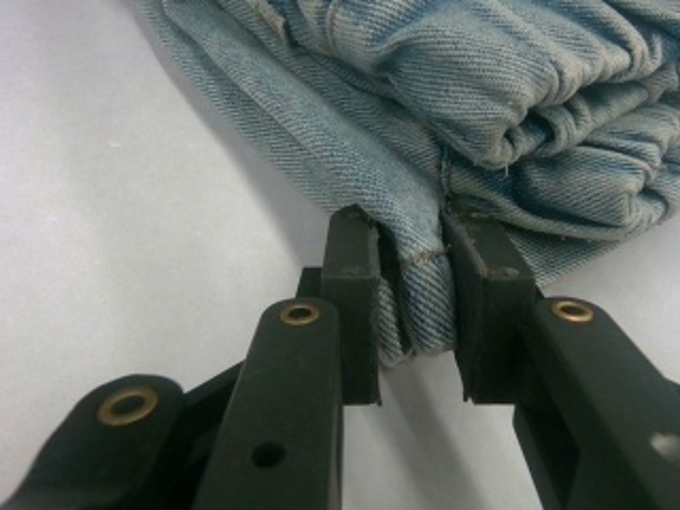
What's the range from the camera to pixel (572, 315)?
7cm
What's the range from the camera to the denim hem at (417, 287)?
8cm
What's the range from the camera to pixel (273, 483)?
5cm
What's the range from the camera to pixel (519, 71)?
8cm
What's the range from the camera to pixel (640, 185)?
9cm
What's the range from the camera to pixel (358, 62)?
9cm
